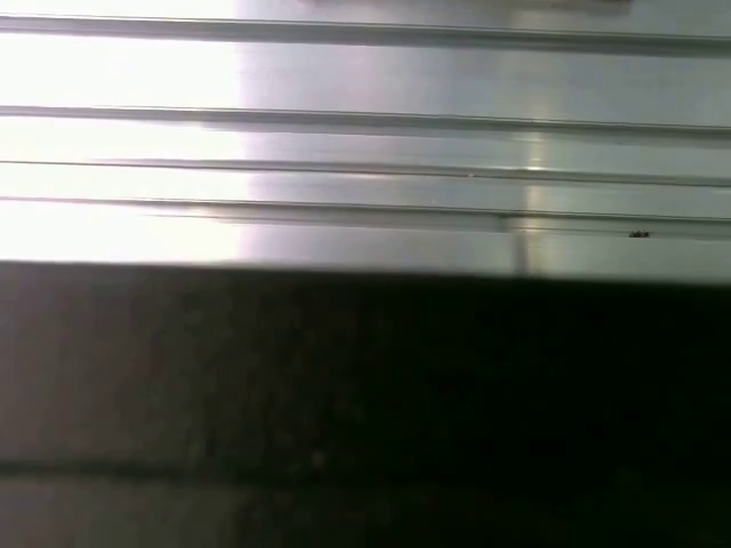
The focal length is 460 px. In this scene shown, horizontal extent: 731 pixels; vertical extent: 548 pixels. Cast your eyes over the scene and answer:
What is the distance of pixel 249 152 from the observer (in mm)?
198

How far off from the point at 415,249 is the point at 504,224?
0.041 metres

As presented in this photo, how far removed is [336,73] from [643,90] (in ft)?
0.437

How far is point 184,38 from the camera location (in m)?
0.196

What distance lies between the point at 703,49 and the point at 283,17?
0.180 meters

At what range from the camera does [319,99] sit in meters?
0.195

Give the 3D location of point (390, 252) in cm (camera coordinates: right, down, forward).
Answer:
(1.2, -1.1, 19.6)

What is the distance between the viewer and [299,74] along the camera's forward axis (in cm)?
19.5

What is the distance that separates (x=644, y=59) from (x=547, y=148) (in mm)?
55

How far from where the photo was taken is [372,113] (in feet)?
0.645

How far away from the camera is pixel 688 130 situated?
19.7 centimetres

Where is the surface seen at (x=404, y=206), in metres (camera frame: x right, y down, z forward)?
(0.018, -0.032, 0.198)

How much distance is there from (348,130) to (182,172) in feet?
0.247

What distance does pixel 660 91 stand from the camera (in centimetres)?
19.4

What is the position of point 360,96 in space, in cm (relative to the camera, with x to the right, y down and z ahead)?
(-0.1, -7.9, 19.5)

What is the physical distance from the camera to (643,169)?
0.199 meters

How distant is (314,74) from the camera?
0.195 m

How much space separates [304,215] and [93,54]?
0.116m
